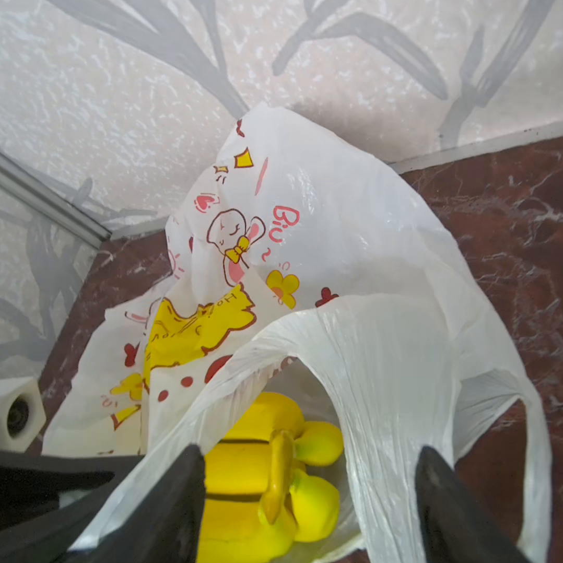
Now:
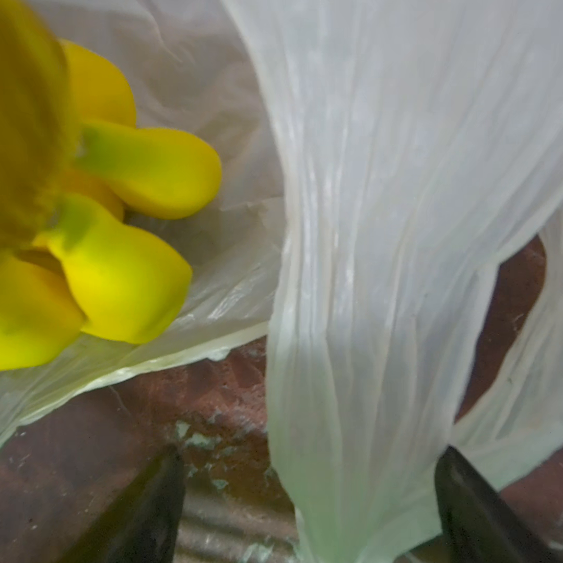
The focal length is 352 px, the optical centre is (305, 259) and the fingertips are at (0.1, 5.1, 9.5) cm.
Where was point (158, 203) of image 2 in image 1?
[320, 462]
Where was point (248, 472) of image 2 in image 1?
out of view
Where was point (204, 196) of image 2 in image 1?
[338, 452]
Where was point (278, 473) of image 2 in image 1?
out of view
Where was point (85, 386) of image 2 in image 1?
out of view
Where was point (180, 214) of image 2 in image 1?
[330, 463]
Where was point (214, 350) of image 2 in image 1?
[357, 543]
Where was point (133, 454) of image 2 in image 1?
out of view
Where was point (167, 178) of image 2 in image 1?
[322, 450]
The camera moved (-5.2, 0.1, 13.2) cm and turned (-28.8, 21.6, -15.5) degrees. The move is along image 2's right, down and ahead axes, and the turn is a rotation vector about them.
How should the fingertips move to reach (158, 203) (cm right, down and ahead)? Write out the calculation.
Match in image 1: (320, 462)
Lens distortion: small, but non-square pixels can throw off triangulation
Depth ≈ 11.3 cm
Right of the camera = (x - centre x) · depth / focal length = (158 - 305) · 11.3 / 352 = -4.7 cm
Down from the camera = (y - centre y) · depth / focal length = (203 - 259) · 11.3 / 352 = -1.8 cm
Offset = (right, down, depth) - fingertips = (-4.7, -1.8, 11.3) - (0.1, 5.1, 9.5) = (-4.8, -6.9, 1.8) cm
Between the fingers? no
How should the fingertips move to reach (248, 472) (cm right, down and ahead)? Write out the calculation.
Match in image 1: out of view, so can't triangulate
Depth ≈ 14.2 cm
Right of the camera ≈ -2.3 cm
Down from the camera ≈ 8.0 cm
Offset = (right, down, depth) - fingertips = (-2.3, 8.0, 14.2) - (0.1, 5.1, 9.5) = (-2.4, 2.9, 4.7) cm
Between the fingers? no
